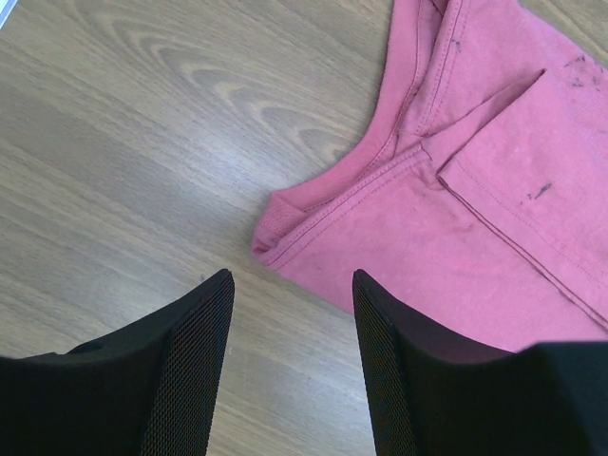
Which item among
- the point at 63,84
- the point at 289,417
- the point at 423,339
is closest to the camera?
the point at 423,339

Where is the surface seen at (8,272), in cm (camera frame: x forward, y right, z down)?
(20.7, -16.8, 2.2)

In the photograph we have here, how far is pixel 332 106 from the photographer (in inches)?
8.90

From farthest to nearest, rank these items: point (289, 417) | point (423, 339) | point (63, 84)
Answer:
1. point (289, 417)
2. point (63, 84)
3. point (423, 339)

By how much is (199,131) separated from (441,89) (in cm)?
14.8

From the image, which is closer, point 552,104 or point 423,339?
point 423,339

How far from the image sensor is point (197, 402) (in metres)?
0.103

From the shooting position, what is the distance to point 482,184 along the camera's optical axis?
24.2 centimetres

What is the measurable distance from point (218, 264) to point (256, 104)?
0.322 feet

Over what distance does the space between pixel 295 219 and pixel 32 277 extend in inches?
6.07

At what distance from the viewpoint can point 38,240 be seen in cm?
20.8

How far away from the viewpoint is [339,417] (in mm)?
240

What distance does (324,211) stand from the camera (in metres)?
0.228

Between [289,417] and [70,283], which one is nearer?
[70,283]

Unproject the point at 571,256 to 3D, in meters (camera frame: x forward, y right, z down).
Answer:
(0.253, 0.182, 0.016)

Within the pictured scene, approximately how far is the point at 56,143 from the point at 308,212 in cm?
14.8

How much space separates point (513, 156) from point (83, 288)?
280mm

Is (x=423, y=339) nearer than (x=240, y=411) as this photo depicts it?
Yes

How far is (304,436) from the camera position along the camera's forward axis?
23.7 cm

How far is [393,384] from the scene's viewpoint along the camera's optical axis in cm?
8.3

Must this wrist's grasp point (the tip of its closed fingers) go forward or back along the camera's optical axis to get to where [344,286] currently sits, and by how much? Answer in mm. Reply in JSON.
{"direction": "forward", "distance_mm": 85}

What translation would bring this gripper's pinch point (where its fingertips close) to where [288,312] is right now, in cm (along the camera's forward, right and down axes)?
(8.1, -0.6, 3.3)

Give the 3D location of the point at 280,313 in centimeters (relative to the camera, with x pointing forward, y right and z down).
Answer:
(23.0, -1.6, 5.0)

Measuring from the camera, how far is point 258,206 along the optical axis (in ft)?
0.735

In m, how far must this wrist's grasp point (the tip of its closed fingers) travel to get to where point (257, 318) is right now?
0.090

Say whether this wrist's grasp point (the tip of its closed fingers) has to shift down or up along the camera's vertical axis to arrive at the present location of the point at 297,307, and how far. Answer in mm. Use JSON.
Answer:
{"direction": "down", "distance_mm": 30}
